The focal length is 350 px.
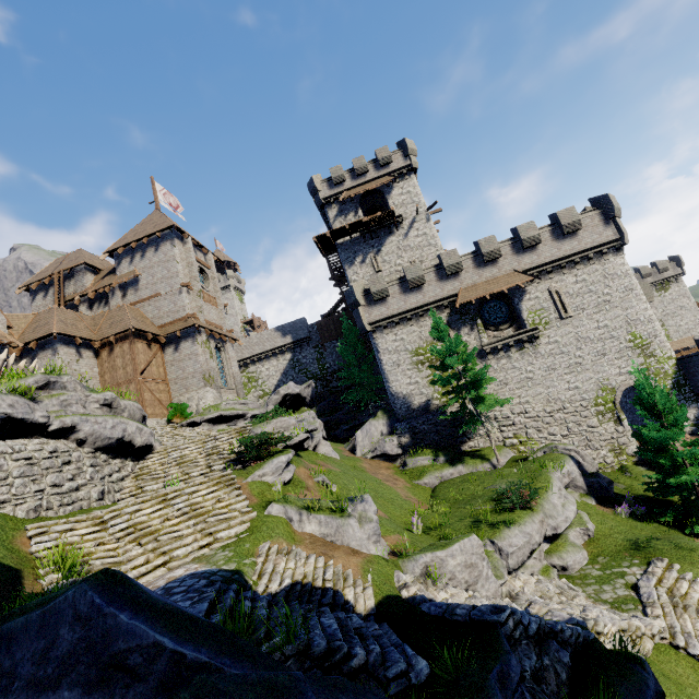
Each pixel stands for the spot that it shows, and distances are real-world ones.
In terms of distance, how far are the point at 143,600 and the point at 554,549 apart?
16094 mm

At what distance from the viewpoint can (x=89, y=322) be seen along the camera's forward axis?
26625 millimetres

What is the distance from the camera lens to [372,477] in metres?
20.8

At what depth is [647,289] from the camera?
3059 cm

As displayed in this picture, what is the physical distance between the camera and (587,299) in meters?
25.8

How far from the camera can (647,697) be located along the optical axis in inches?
281

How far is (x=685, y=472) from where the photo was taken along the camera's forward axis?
15977 mm

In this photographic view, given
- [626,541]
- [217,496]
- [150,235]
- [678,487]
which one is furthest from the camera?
[150,235]

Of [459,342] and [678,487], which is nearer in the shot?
[678,487]

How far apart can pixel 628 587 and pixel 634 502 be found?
765 cm

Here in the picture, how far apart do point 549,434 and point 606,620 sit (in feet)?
52.8

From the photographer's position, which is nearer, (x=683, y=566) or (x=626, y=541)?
(x=683, y=566)

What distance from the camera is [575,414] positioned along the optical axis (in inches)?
960

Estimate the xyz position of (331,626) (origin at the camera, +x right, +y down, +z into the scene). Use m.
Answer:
(-0.33, 5.05, 6.38)

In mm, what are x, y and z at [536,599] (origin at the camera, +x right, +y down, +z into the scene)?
(5883, 7838, 10977)

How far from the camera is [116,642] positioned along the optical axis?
389 cm

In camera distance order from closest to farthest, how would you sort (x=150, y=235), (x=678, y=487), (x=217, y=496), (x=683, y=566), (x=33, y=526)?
1. (x=33, y=526)
2. (x=217, y=496)
3. (x=683, y=566)
4. (x=678, y=487)
5. (x=150, y=235)

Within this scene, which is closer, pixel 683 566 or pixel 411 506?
pixel 683 566

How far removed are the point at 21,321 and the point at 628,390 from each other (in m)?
45.4

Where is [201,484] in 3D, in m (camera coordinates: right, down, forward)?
(-5.27, 4.80, 12.44)

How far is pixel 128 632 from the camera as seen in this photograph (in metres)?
3.91

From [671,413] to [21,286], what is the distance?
48.0 m

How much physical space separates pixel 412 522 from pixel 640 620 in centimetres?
804
